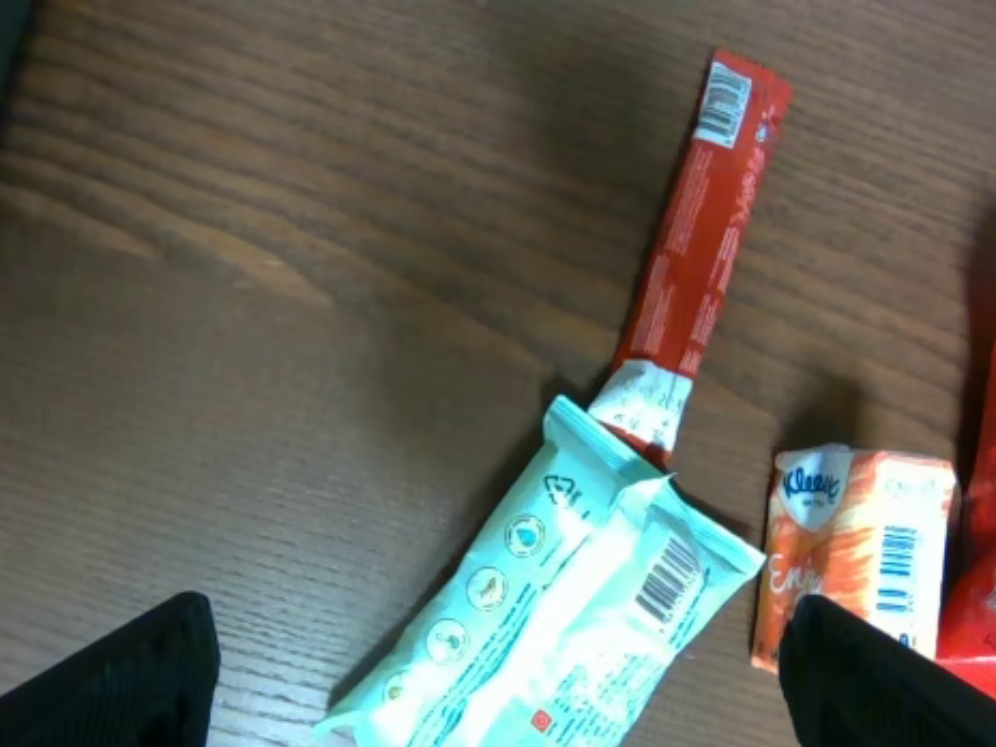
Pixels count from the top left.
Q1. Would packing the red stick sachet @ (x=687, y=237) away shrink the tally of items right of the gripper in the camera's view?
A1. Yes

Q2. Which of the red stick sachet @ (x=687, y=237) or the teal wipes packet @ (x=552, y=591) survives longer if the picture is cropped downward from its top?
A2. The teal wipes packet

